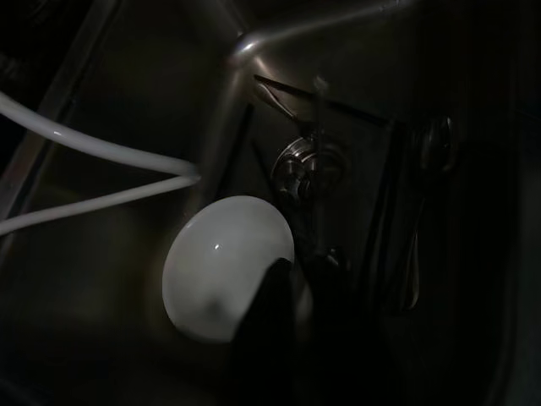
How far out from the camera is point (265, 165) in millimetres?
438

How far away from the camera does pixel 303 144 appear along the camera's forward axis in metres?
0.427

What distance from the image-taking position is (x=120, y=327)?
356 mm

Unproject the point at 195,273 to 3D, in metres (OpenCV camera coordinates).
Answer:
(-0.086, 0.074, 0.365)

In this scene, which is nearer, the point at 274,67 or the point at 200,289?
the point at 200,289

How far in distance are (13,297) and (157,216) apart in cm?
16.6

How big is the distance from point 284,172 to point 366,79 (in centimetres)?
15.3

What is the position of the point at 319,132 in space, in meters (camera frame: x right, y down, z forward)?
(0.055, -0.089, 0.423)

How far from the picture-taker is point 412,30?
0.406m

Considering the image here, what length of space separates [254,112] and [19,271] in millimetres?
327

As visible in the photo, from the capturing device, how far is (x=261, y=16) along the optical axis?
0.491 meters

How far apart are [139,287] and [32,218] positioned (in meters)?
0.136

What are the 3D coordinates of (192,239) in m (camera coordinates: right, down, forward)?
(-0.091, 0.039, 0.374)

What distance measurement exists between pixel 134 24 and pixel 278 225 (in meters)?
0.290

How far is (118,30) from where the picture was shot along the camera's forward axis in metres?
0.381

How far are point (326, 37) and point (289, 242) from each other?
307 mm

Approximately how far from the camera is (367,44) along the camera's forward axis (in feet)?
1.434

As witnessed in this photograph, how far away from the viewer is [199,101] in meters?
0.483

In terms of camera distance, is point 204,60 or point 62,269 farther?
point 204,60

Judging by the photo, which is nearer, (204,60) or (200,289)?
(200,289)

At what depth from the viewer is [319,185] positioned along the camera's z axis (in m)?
0.395
